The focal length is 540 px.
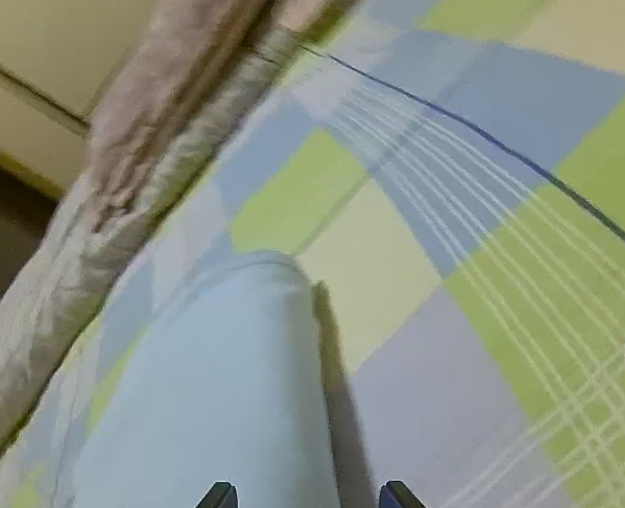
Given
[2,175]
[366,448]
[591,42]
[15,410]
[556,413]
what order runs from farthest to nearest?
[2,175] > [15,410] > [591,42] > [366,448] > [556,413]

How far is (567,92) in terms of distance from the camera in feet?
0.907

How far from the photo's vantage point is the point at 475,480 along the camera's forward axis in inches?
7.17

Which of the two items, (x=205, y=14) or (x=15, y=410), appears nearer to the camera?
(x=205, y=14)

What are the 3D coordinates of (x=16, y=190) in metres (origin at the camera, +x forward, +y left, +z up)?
(2.910, 1.772, 0.458)

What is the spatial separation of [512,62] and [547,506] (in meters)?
0.295

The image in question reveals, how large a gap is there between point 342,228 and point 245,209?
0.674 feet

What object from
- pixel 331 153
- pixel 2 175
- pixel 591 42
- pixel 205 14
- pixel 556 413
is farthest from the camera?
pixel 2 175

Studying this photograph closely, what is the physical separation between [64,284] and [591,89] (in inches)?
31.24

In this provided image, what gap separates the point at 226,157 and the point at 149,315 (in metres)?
0.240

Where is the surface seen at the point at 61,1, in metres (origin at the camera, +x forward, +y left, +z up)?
(1.798, 0.955, 1.051)

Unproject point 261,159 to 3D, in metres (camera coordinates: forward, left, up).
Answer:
(0.616, 0.058, 0.111)

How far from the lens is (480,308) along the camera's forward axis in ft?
0.778

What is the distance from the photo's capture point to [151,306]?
631 mm

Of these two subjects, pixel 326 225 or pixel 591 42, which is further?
pixel 326 225

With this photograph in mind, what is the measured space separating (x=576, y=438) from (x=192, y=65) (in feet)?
2.349

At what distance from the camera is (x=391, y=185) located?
1.208ft

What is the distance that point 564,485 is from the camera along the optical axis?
0.508ft

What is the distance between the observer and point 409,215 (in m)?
0.328

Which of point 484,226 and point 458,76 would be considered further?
point 458,76

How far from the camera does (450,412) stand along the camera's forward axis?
0.700ft

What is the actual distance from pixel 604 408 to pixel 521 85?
226 mm

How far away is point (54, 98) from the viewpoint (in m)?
1.962
